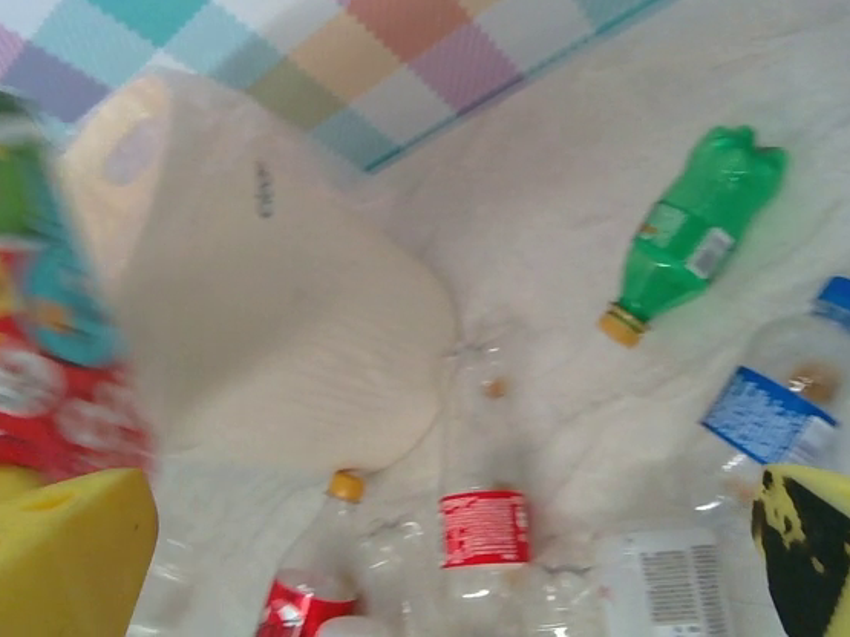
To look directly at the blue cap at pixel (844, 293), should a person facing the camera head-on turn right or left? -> left
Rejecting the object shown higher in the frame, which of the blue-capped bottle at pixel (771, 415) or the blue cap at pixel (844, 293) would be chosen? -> the blue-capped bottle
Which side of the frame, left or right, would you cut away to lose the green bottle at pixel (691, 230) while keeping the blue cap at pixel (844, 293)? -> left
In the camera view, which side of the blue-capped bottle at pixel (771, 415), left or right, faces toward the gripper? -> left
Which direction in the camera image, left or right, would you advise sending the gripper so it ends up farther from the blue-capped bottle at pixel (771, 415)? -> left
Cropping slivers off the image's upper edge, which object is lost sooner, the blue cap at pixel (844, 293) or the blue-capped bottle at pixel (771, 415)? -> the blue cap
